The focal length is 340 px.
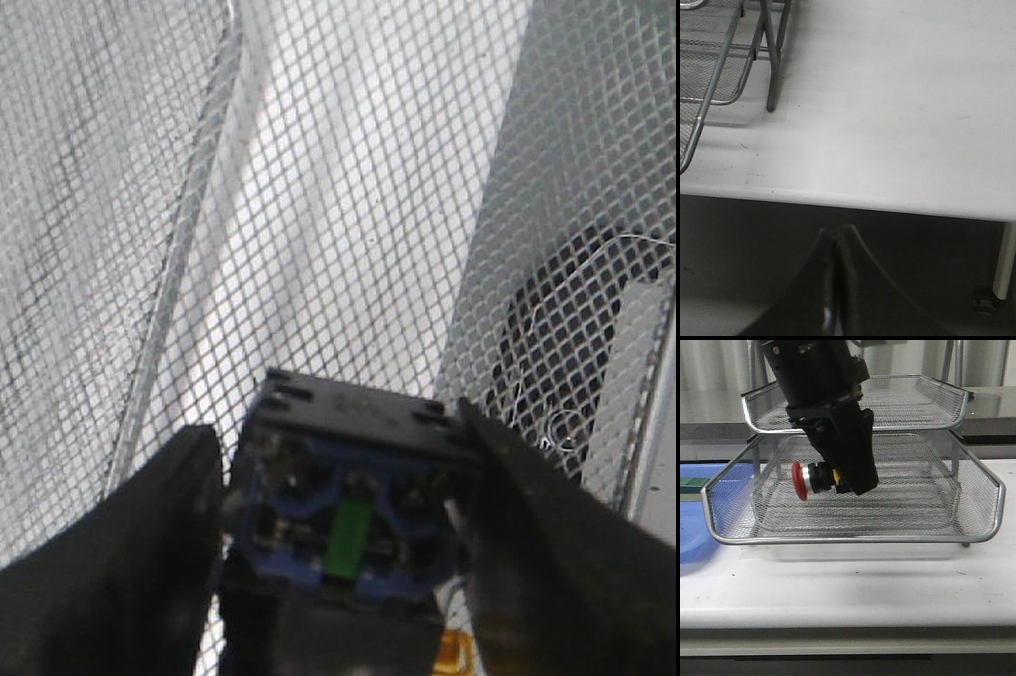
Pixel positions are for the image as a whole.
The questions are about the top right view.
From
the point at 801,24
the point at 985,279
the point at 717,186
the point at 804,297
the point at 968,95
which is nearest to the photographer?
the point at 804,297

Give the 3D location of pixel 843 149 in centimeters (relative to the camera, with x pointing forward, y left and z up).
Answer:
(41.8, 0.6, 2.3)

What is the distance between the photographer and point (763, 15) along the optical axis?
0.39 metres

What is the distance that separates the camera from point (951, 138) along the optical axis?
0.43 m

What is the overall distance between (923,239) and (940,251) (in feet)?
0.19

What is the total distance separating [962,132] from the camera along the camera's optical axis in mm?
433

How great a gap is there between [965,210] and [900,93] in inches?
6.74

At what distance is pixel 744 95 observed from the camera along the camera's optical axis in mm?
451

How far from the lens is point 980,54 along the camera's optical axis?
49.4 cm

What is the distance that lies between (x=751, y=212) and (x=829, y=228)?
224mm

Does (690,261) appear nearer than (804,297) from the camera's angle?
No

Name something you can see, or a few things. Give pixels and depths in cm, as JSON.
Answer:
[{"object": "rack leg", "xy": [775, 70], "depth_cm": 45.1}, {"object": "white table", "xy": [927, 105], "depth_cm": 45.1}]

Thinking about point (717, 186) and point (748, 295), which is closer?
point (717, 186)

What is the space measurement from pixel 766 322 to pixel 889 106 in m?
0.41

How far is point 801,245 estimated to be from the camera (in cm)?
107.4

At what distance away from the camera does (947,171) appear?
409 millimetres

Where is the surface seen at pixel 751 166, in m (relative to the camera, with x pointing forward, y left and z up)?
(0.404, 0.114, 0.002)

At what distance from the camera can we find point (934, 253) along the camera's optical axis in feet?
3.45
